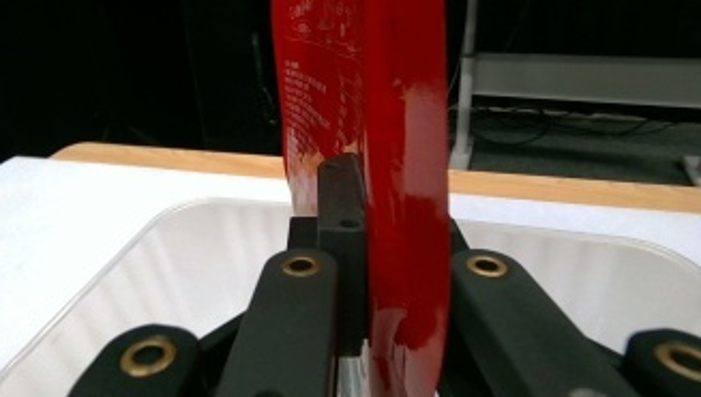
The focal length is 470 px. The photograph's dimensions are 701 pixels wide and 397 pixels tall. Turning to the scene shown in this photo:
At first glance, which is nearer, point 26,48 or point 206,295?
point 206,295

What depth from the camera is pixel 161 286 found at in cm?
22.6

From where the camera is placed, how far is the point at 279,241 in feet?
0.798

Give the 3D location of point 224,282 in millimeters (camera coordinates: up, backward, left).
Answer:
(-46, -258, 71)

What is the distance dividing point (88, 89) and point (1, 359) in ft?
3.531

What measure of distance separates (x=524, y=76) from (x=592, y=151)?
428 mm

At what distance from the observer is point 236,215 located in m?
0.241

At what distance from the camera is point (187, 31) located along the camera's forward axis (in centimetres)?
140.7

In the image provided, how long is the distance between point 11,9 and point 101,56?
0.775ft

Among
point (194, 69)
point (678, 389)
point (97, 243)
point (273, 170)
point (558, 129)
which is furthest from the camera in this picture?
point (558, 129)

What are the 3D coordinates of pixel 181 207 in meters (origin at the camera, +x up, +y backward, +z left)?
(-0.004, -0.232, 0.086)

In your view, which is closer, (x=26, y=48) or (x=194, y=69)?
(x=26, y=48)

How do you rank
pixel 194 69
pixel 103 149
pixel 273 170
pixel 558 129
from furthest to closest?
pixel 558 129 → pixel 194 69 → pixel 103 149 → pixel 273 170

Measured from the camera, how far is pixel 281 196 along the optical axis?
0.401 metres

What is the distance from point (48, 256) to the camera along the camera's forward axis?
1.157 feet

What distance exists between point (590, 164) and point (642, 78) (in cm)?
33.2

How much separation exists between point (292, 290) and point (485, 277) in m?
0.030

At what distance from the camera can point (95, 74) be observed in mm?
1170

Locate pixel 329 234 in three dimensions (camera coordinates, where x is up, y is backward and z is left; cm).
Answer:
(-0.6, -8.3, 0.4)

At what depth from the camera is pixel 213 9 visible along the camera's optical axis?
1.395m

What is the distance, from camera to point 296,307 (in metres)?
0.066

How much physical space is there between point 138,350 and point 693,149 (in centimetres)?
208.6

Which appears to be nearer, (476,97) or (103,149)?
(103,149)
